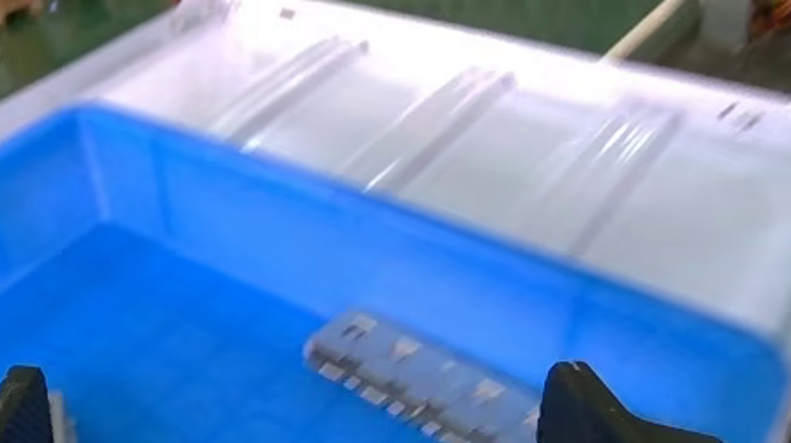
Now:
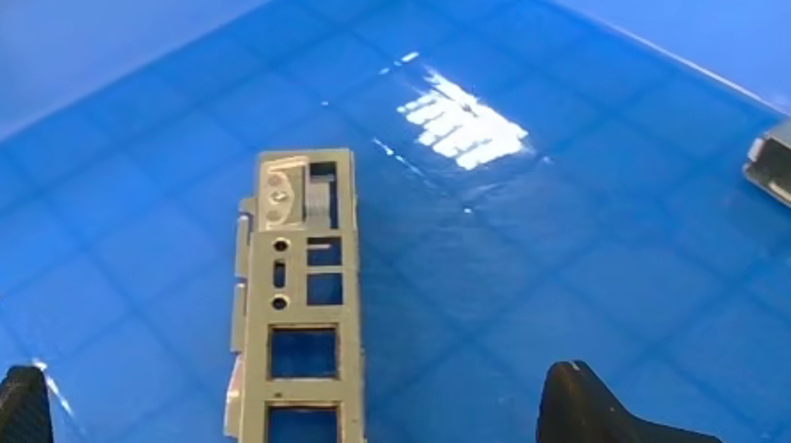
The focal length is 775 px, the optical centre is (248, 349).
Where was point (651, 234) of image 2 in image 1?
[260, 410]
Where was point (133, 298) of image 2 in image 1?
out of view
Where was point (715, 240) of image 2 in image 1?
[296, 407]
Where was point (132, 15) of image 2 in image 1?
out of view
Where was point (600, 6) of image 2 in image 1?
[225, 262]
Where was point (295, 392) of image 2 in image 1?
out of view
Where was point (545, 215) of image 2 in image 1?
[197, 408]
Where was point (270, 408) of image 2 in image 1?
out of view
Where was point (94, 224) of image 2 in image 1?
out of view
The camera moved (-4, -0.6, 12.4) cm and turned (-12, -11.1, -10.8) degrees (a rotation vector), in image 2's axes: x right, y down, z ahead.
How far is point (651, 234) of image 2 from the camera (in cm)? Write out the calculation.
Match in image 1: (260, 410)
Lens distortion: small
With the camera's turn undone = (260, 410) rotated by (12, 11.1, 10.8) degrees = (416, 263)
Disparity in x = 416 - 651 = -235 px
Pixels from centre = 416 - 248 = 168 px
Depth = (focal length · move right - pixels from centre · move ahead) / disparity = (775 · (-4) - 168 · 12.4) / (-235) = (-3100 - 2083.2) / (-235) = -5183.2 / (-235) = 22.1 cm
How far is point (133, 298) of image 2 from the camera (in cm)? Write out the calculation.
Match in image 1: out of view, so can't triangulate
Estimated depth ≈ 23.0 cm
